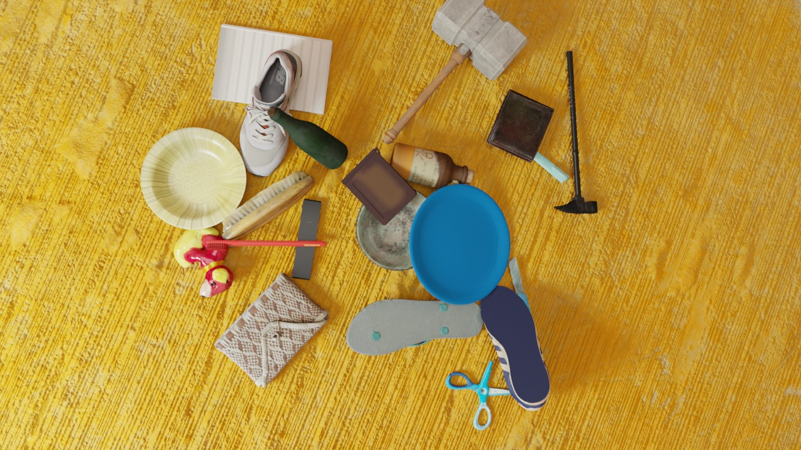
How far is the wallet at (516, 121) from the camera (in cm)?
111.4
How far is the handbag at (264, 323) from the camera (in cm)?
105.3
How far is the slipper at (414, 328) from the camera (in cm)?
108.2
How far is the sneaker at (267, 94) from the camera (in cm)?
101.9
